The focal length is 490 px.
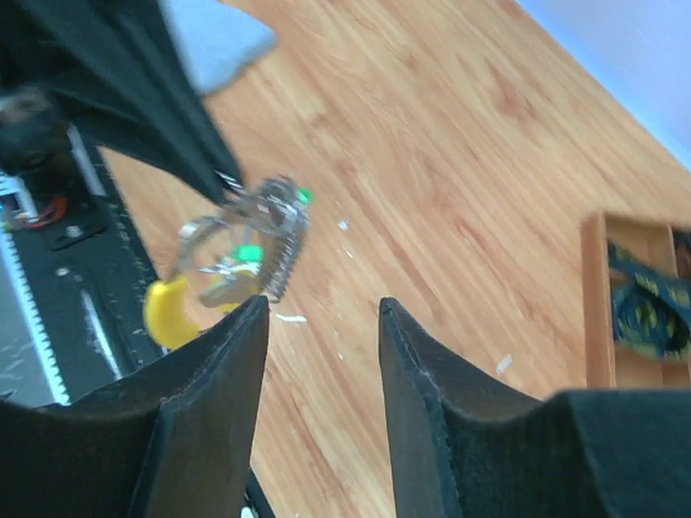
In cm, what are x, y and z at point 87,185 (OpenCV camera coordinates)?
(-33.0, -9.4, 61.1)

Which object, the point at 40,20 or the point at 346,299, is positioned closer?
the point at 40,20

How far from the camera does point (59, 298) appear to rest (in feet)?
1.81

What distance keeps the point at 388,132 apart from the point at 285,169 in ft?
0.52

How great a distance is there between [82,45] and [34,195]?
531mm

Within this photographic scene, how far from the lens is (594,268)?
1.902 ft

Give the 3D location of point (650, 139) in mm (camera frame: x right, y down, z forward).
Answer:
(450, -176, 704)

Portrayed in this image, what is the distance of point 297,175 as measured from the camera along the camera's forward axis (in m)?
0.64

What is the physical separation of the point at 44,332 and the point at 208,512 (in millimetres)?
551

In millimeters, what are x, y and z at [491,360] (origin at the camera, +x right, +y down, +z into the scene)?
(167, 117, 557)

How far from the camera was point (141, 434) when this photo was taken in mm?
56

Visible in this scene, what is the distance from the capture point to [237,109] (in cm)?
67.8

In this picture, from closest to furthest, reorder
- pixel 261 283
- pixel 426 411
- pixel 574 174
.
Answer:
pixel 426 411 < pixel 261 283 < pixel 574 174

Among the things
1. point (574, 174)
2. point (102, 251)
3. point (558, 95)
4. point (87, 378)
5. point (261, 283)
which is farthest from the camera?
point (558, 95)

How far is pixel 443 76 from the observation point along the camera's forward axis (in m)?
0.73

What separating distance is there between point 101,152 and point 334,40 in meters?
0.38

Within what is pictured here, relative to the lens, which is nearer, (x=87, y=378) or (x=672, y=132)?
(x=87, y=378)

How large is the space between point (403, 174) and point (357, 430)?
1.087 feet

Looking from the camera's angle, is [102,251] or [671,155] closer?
[102,251]

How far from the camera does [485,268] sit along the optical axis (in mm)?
603

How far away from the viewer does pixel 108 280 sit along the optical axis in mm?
565

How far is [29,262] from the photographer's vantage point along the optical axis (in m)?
0.57

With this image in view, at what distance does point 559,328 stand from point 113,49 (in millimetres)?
559
